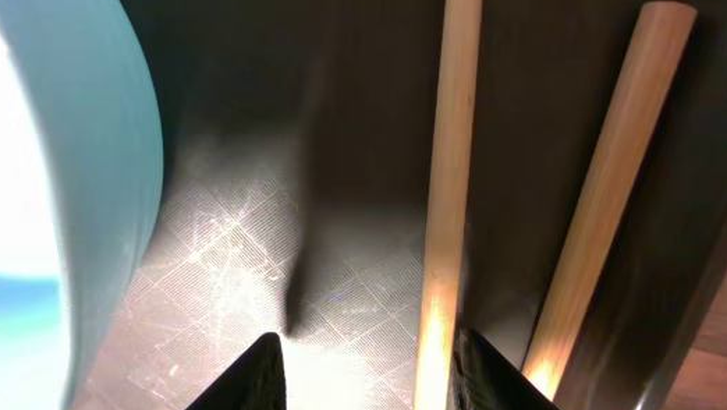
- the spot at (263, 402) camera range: 7.6 centimetres.
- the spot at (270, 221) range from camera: 9.5 centimetres.
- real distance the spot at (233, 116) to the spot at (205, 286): 3.9 centimetres.
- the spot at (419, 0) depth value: 7.9 centimetres.
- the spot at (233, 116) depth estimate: 8.7 centimetres.
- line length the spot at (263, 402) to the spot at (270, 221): 3.5 centimetres.
